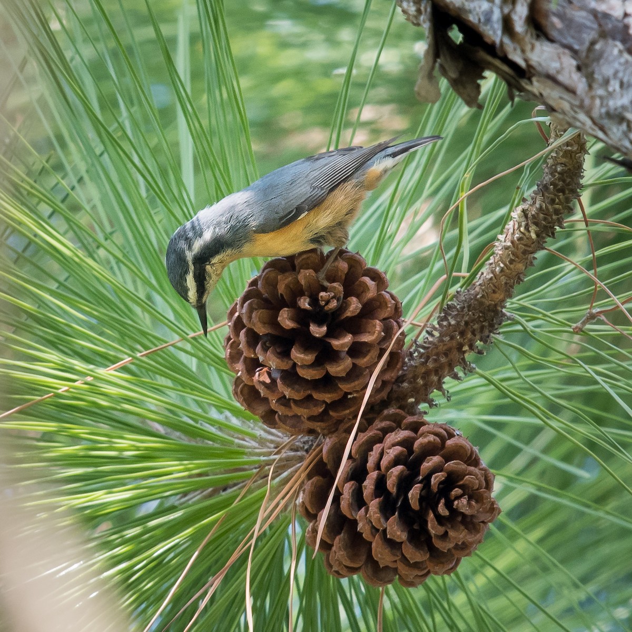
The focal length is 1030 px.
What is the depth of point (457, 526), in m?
0.340
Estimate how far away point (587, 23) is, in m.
0.262
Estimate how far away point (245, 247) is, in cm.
45.1
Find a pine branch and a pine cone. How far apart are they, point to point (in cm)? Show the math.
Pine branch: pixel (493, 279), depth ≈ 34.6 cm
Pine cone: pixel (399, 502), depth ≈ 34.5 cm
Offset in the image plane ≈ 8.1 cm
Depth offset = 34.6 − 34.5 = 0.1 cm
Distance = √(offset in the image plane² + depth offset²) = √(8.1² + 0.1²) = 8.1 cm
